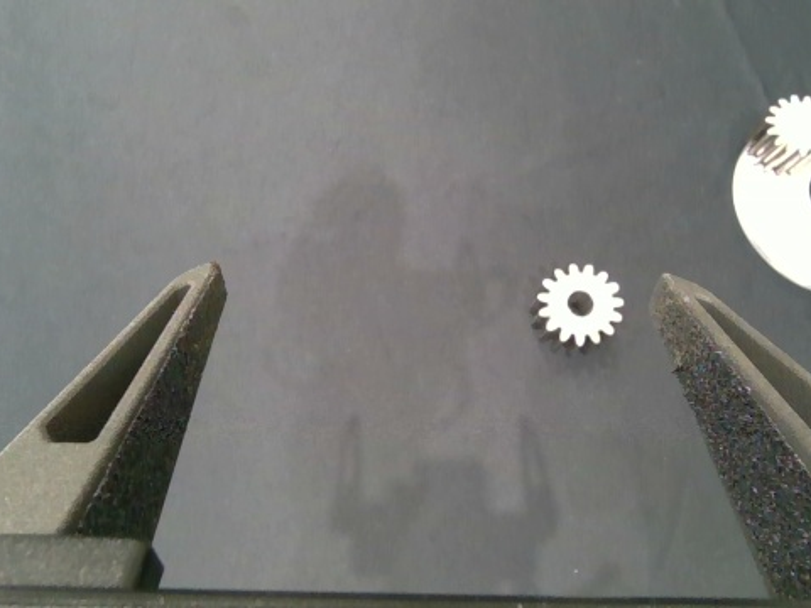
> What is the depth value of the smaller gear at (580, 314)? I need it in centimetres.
34.5 cm.
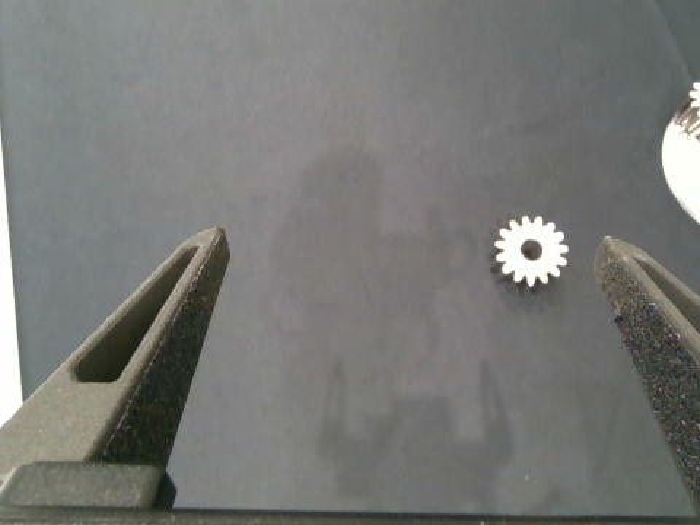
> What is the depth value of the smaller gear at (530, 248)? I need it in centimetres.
34.1 cm.
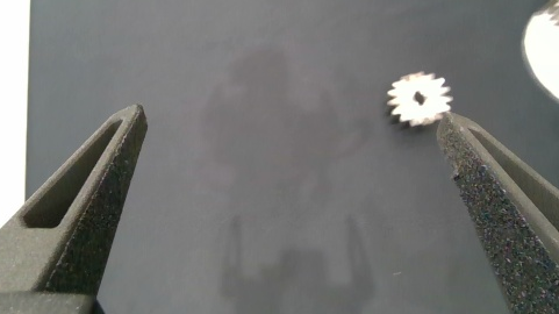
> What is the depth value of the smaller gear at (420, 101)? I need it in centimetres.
35.1 cm.
